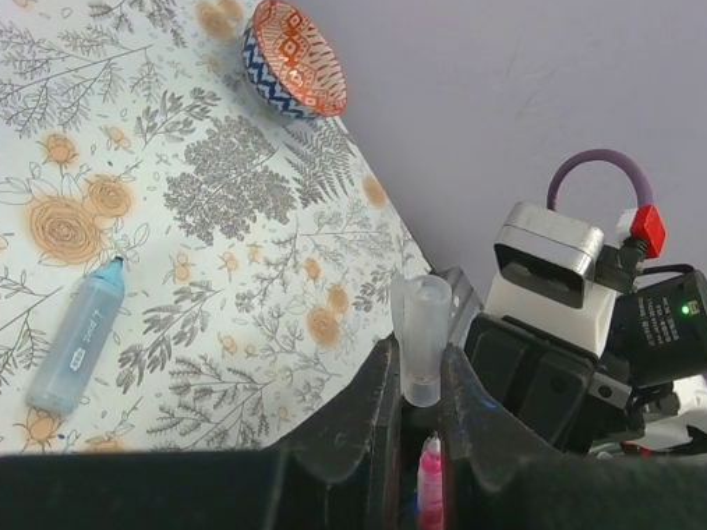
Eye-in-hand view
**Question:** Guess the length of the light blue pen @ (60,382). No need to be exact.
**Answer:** 102 mm.

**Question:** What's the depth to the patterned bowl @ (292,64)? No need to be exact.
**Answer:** 553 mm.

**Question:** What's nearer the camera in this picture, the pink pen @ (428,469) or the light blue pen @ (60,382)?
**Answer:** The pink pen.

